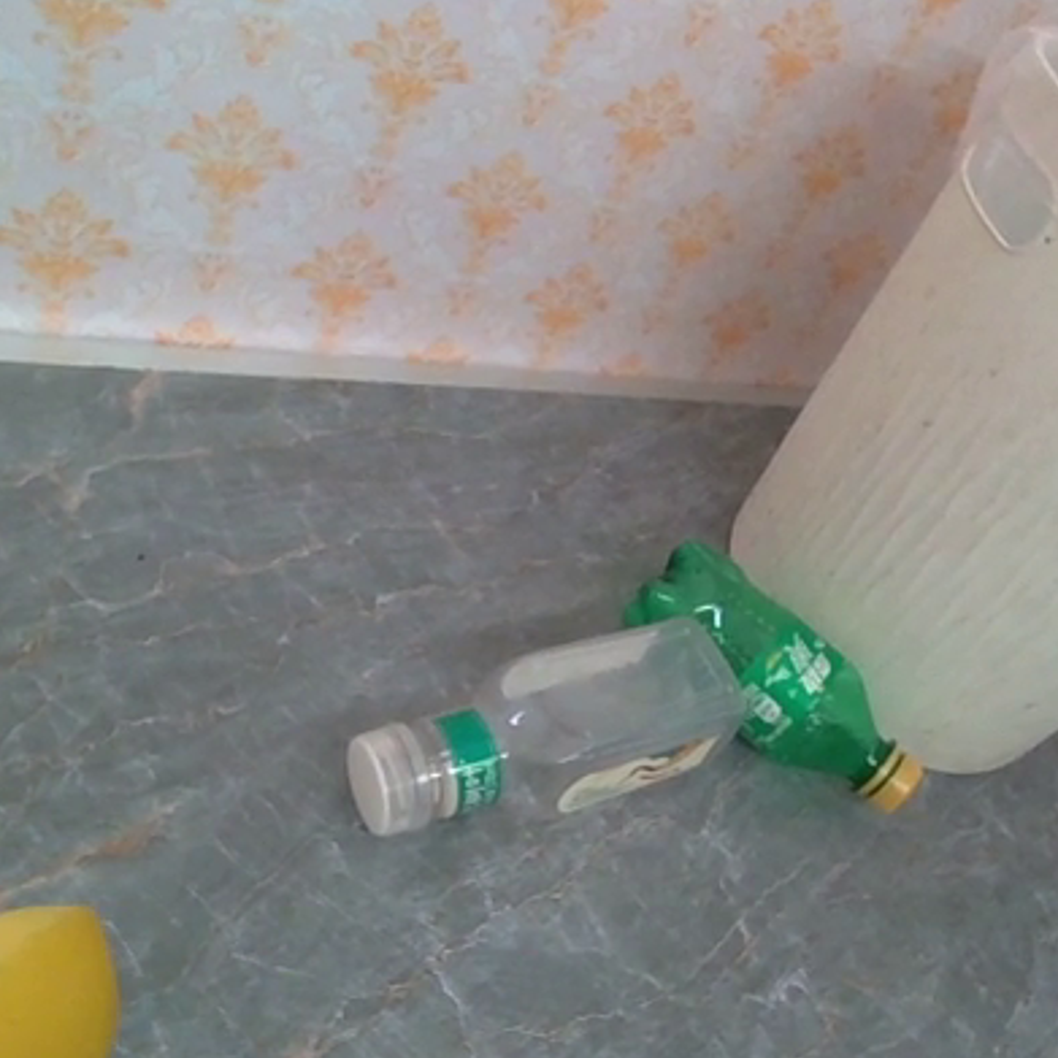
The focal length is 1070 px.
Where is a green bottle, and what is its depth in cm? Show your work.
Position in the image: (807, 710)
Opposite edges: (665, 572), (901, 803)
Apparent size = √((901 - 665)² + (803 - 572)²) = 330 px
True size ≈ 15.7 cm
Depth = focal length · true size / apparent size = 1070 · 15.7 / 330 = 50.9 cm
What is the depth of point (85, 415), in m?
0.49
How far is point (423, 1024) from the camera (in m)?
0.37
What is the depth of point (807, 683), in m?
0.49
